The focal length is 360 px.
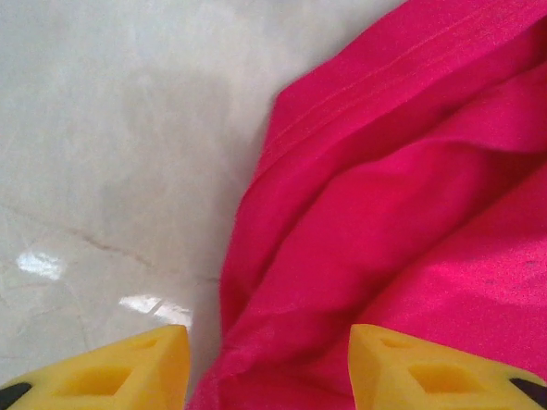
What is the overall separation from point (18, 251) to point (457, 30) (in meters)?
0.14

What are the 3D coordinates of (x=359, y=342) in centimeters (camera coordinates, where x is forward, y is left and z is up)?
(8.3, -2.0, -3.2)

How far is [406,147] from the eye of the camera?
115 millimetres

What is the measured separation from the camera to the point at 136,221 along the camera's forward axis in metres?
0.11

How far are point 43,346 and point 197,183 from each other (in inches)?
2.83

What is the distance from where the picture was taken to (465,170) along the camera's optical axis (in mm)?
124

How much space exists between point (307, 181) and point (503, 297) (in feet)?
0.26

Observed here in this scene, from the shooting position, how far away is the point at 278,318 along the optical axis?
0.12 meters

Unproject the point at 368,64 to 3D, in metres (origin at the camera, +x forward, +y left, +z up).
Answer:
(0.107, -0.028, 0.041)

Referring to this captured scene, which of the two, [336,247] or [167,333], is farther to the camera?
[336,247]

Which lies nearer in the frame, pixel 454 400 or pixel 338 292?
pixel 454 400

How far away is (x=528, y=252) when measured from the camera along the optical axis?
0.11 m

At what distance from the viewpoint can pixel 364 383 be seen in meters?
0.08

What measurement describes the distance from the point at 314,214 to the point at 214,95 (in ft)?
0.16

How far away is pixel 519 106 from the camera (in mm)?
119

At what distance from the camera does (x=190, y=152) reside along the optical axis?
0.361 ft

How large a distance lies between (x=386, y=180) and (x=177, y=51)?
0.249 feet

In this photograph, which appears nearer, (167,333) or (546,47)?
(167,333)

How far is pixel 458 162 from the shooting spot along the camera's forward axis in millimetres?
123

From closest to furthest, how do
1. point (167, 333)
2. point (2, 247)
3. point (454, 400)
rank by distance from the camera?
point (454, 400) < point (167, 333) < point (2, 247)

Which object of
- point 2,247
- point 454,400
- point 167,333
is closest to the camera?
point 454,400

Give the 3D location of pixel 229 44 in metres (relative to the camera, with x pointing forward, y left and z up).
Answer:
(0.106, 0.013, 0.047)

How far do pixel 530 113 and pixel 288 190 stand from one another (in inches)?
3.29
